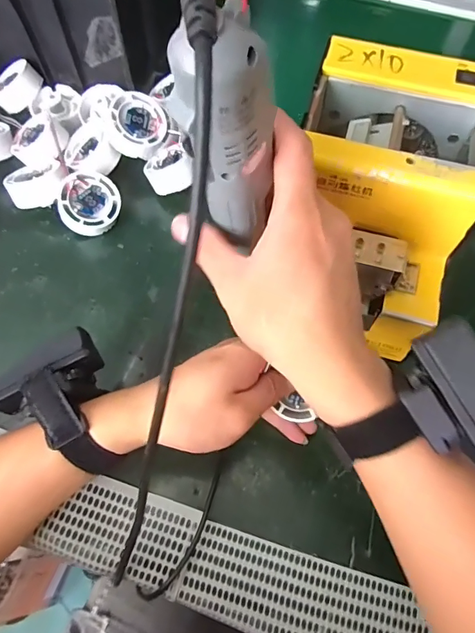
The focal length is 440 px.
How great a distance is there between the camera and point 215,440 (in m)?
0.271

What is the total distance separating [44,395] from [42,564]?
67.5cm

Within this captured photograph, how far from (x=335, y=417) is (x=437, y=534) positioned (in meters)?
0.078

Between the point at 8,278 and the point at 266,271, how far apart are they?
0.288 metres

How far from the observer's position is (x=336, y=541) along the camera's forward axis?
307 mm

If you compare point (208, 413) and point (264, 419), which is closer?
point (208, 413)

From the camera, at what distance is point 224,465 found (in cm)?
32.4

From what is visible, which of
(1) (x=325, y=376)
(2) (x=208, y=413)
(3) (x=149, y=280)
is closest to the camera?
(1) (x=325, y=376)

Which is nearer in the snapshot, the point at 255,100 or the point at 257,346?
the point at 255,100

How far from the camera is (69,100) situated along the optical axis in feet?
1.563

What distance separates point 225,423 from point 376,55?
0.276 metres

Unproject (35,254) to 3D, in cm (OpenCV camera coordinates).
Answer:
(-19.0, -5.8, 41.2)

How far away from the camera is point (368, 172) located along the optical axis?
0.270 m

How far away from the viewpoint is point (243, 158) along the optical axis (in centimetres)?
20.2

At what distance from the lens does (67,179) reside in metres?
0.400

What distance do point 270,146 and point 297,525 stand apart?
256 mm

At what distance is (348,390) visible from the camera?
217 millimetres

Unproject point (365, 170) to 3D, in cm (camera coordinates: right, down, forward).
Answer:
(7.9, -9.0, 27.0)

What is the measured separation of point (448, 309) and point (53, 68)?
48.0 cm

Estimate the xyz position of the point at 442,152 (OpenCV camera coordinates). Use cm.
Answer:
(15.8, -12.6, 33.6)

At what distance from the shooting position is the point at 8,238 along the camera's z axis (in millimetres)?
422

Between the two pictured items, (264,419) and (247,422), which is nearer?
(247,422)

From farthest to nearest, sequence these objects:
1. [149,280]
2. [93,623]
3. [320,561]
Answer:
[93,623] → [149,280] → [320,561]
